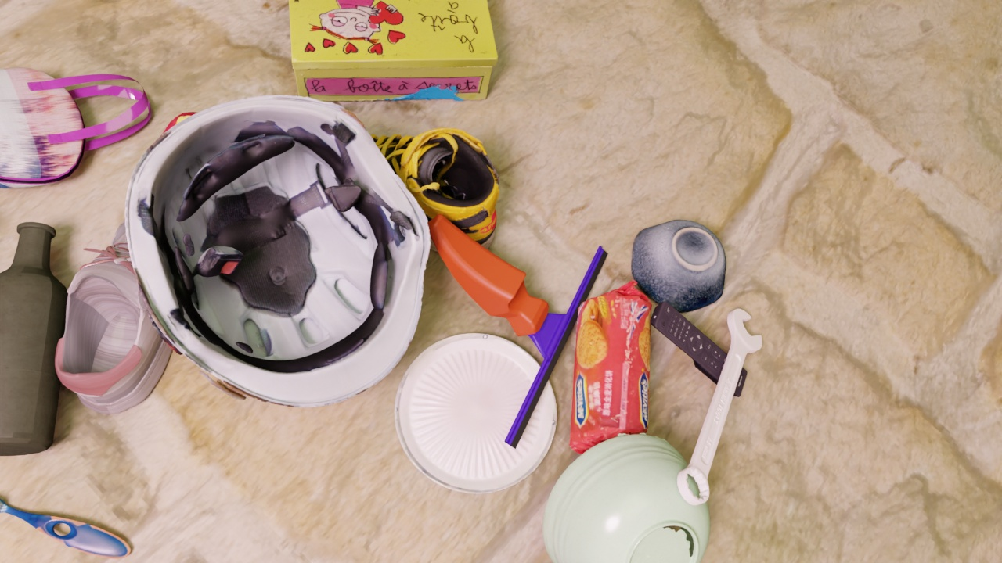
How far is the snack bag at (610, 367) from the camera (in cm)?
69.9
